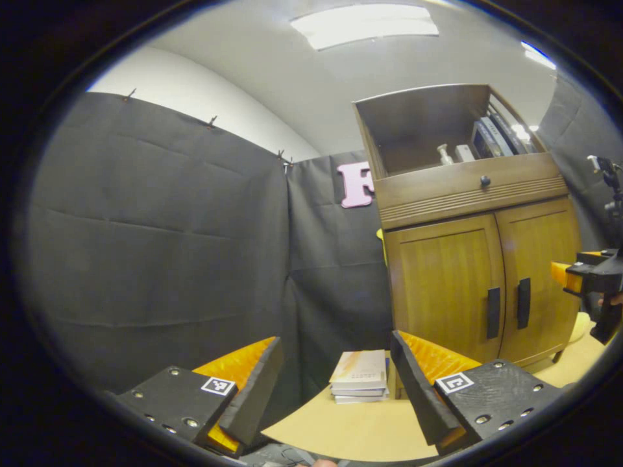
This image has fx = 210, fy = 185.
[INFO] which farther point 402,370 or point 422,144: point 422,144
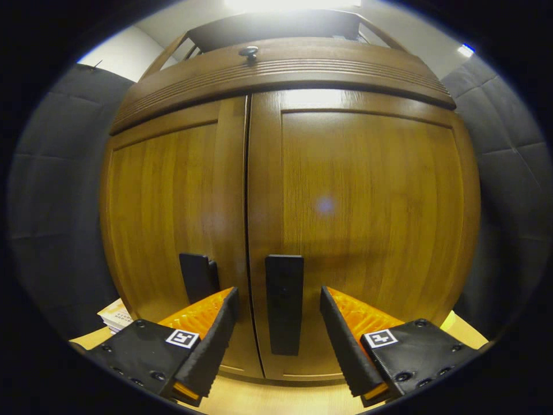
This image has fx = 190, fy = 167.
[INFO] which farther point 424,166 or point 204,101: point 204,101
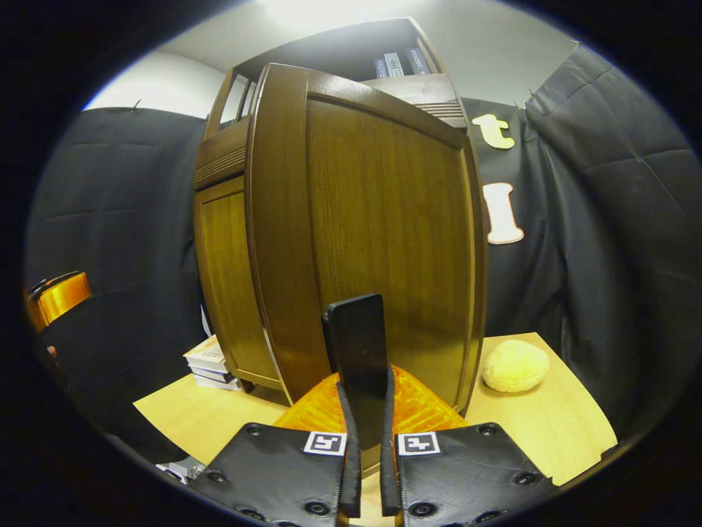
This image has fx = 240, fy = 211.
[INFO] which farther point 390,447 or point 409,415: point 409,415
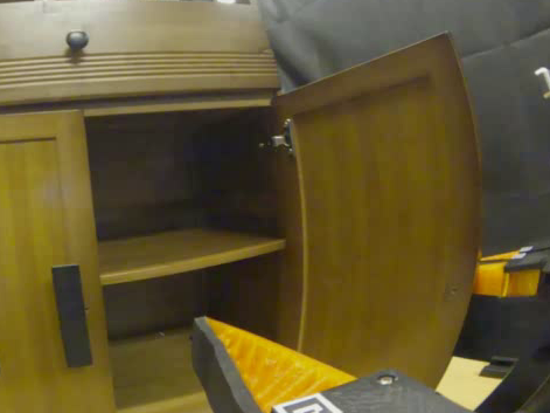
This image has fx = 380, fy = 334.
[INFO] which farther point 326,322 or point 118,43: point 326,322
